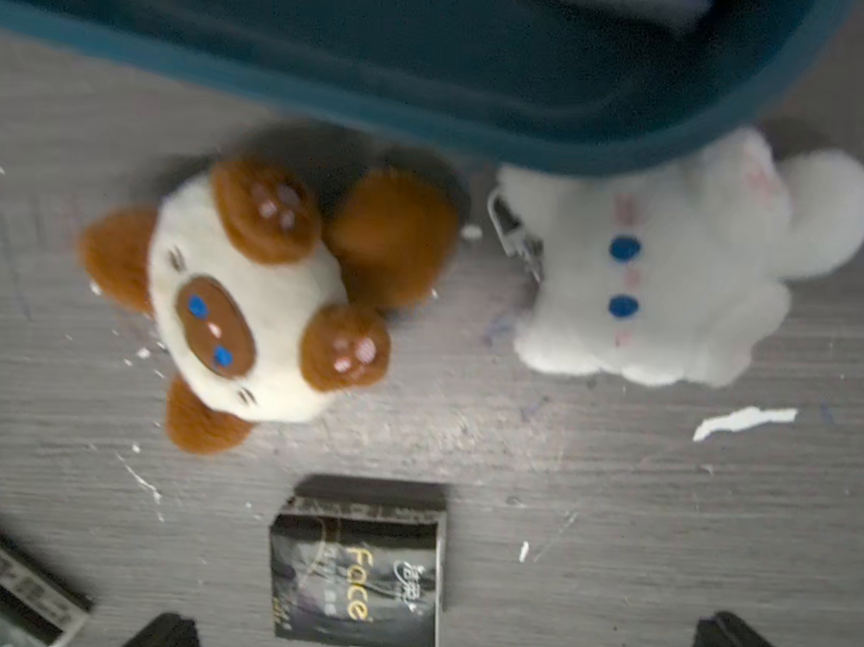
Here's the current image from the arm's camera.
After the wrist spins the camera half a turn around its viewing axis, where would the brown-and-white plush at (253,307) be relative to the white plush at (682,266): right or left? Right.
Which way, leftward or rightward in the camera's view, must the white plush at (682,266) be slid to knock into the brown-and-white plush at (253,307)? Leftward.
